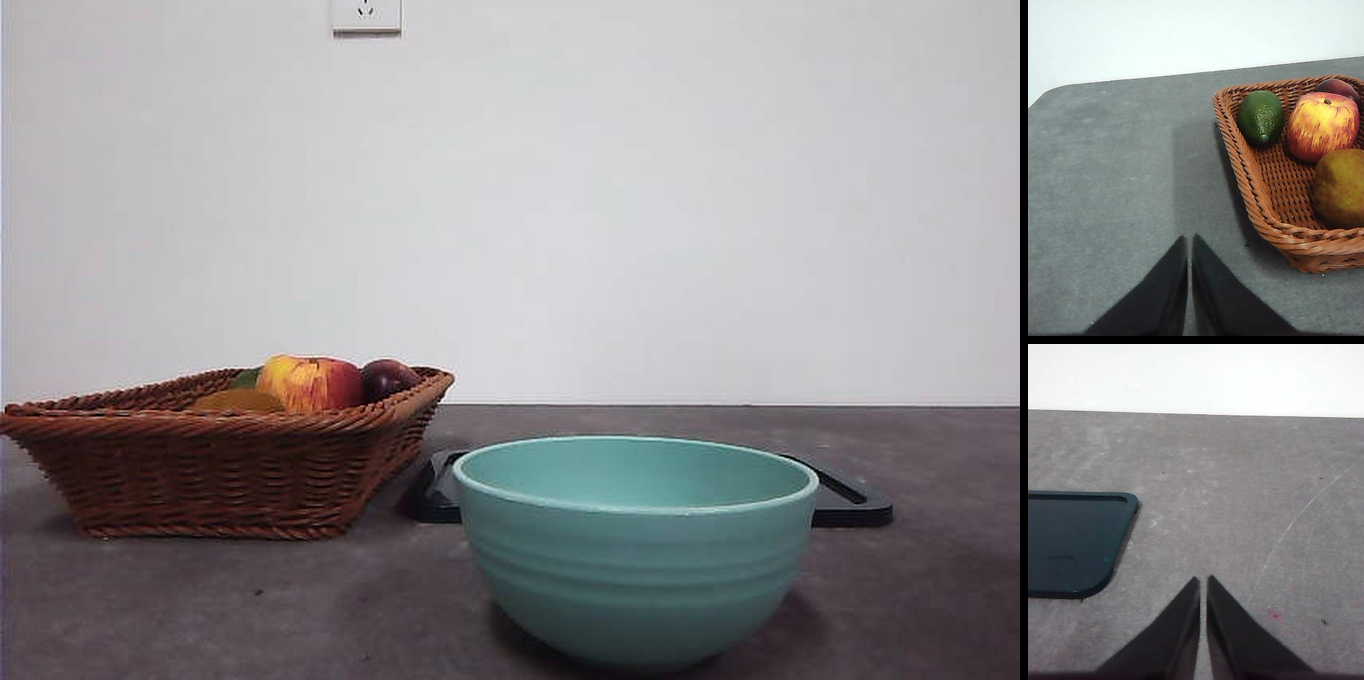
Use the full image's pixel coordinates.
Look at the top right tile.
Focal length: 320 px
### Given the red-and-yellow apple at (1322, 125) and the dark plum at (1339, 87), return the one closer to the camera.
the red-and-yellow apple

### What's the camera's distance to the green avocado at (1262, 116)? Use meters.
approx. 0.362 meters

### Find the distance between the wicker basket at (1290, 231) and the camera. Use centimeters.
approx. 20.2 centimeters

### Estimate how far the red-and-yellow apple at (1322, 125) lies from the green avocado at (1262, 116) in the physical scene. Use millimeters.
approx. 71 millimeters

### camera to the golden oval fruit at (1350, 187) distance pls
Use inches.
approx. 9.8 inches

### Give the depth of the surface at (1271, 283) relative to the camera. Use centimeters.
approx. 24.1 centimeters

